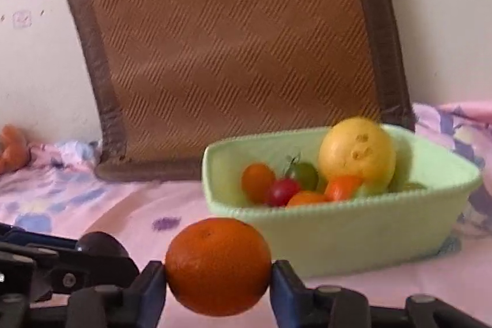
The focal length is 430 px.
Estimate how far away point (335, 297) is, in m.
0.096
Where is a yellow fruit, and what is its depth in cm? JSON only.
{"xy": [358, 146], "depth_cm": 32.2}
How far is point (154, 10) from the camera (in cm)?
50.3
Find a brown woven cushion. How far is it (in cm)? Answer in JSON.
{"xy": [233, 10], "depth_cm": 47.6}
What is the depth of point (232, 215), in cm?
22.3
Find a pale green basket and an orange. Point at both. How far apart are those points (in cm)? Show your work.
Pale green basket: at (348, 237), depth ≈ 22.9 cm
Orange: at (218, 263), depth ≈ 13.1 cm
Difference across the image ≈ 7.4 cm
Depth difference = 22.9 − 13.1 = 9.8 cm
Distance = √(difference across the image² + depth difference²) = √(7.4² + 9.8²) = 12.3 cm
